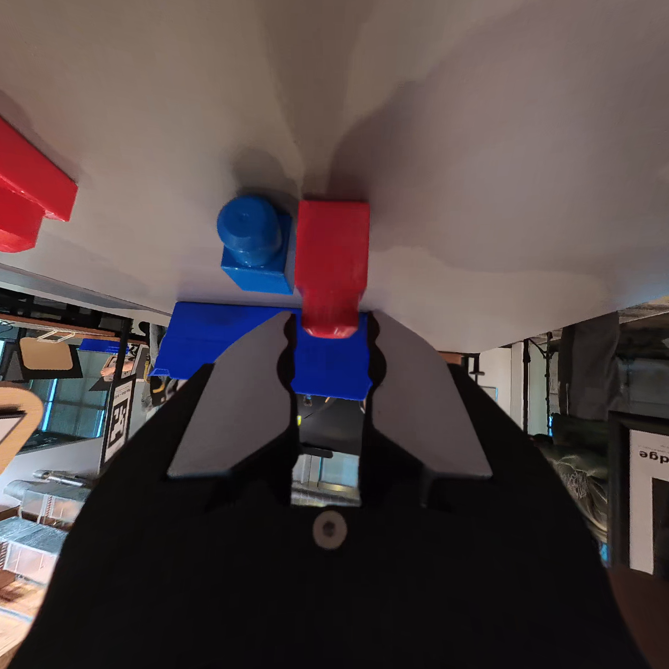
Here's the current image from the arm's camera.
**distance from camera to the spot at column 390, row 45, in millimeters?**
Roughly 65 millimeters.

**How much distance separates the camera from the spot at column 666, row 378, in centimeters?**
The depth is 281.1 centimeters.

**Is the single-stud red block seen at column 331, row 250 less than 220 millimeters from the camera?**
Yes.

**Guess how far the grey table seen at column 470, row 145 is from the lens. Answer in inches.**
3.5 inches or so.

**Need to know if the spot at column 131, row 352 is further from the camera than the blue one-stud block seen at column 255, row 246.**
Yes.

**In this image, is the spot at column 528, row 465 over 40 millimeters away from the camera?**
Yes.

